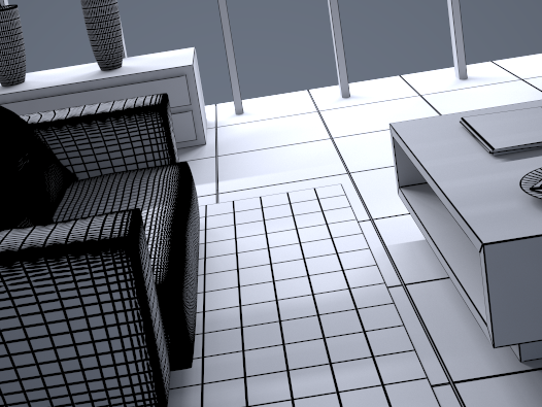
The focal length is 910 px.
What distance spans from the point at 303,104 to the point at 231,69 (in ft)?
1.60

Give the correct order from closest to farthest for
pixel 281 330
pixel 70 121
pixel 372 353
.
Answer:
pixel 372 353 < pixel 281 330 < pixel 70 121

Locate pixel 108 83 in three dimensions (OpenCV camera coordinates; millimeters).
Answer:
(-870, -638, 4811)

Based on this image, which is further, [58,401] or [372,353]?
[372,353]

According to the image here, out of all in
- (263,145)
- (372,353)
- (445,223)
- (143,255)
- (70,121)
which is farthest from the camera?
(263,145)

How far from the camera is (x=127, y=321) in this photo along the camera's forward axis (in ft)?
7.45

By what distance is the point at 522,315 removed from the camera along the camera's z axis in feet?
7.65

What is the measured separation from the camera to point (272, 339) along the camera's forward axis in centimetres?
279

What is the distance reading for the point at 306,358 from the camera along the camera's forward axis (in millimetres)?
2658

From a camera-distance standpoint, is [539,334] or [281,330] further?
[281,330]

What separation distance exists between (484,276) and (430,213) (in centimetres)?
86

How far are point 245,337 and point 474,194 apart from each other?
2.67ft

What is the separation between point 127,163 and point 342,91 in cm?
222

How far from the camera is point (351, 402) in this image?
242 centimetres

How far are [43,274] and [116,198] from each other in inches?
43.3

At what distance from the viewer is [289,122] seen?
5150mm

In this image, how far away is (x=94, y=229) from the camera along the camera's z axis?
2.27 m

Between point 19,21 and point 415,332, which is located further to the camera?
point 19,21

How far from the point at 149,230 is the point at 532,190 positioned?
1.18 meters

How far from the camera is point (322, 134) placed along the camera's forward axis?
4.81m

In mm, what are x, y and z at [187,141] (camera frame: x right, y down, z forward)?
(-457, -337, 4940)

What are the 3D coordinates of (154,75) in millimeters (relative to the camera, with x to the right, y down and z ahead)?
(-626, -682, 4810)

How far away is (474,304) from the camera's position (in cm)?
250
